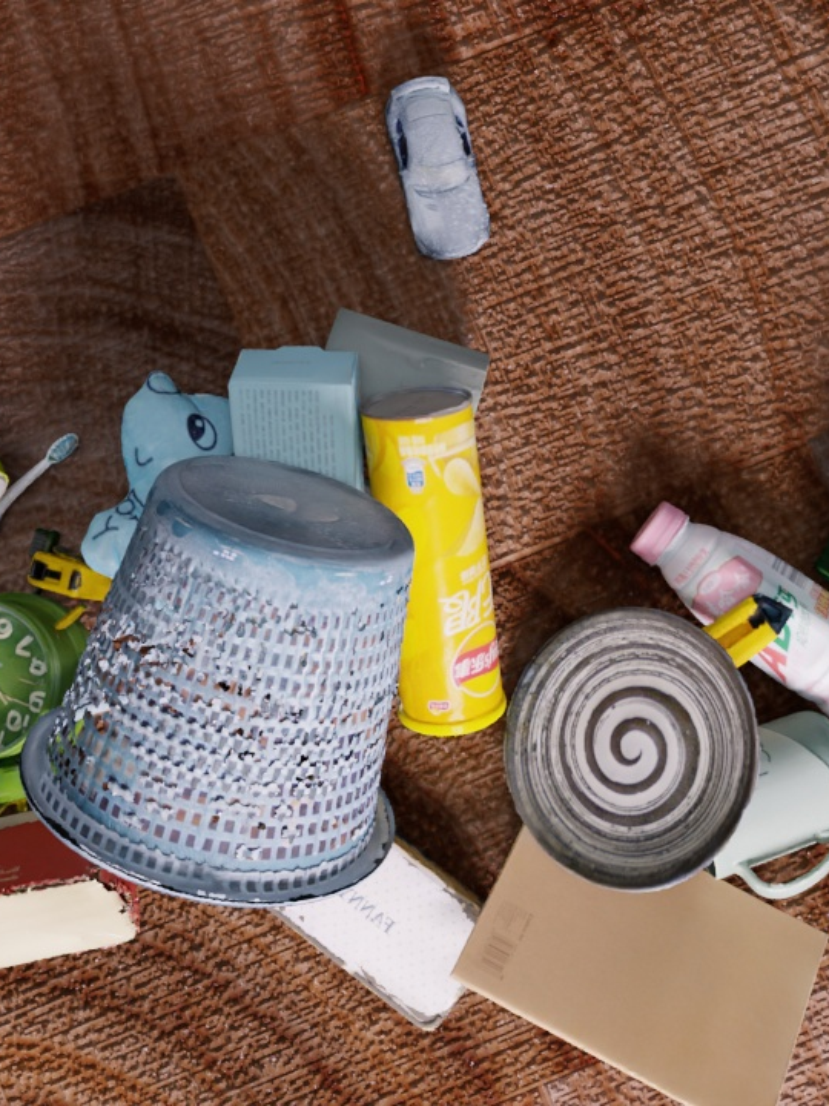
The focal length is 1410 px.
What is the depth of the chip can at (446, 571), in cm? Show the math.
Opposite edges: (415, 388), (453, 737)
Real span parallel to the image plane: about 22.0 cm
Span in pixels = sqrt((453 - 415)^2 + (737 - 388)^2) = 351 px
Distance = focal length * real span / span in pixels = 1410 * 22.0 / 351 = 88.4 cm
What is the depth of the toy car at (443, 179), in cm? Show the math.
Opposite edges: (416, 78), (460, 258)
Real span parallel to the image plane: about 12.5 cm
Span in pixels = sqrt((460 - 416)^2 + (258 - 78)^2) = 185 px
Distance = focal length * real span / span in pixels = 1410 * 12.5 / 185 = 95.3 cm
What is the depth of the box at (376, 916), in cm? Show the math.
Opposite edges: (285, 904), (434, 1028)
Real span parallel to the image plane: about 12.6 cm
Span in pixels = sqrt((434 - 285)^2 + (1028 - 904)^2) = 194 px
Distance = focal length * real span / span in pixels = 1410 * 12.6 / 194 = 91.6 cm
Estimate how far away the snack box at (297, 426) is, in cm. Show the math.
Opposite edges: (308, 345), (308, 471)
Real span parallel to the image plane: about 7.9 cm
Span in pixels = 471 - 345 = 126 px
Distance = focal length * real span / span in pixels = 1410 * 7.9 / 126 = 88.4 cm
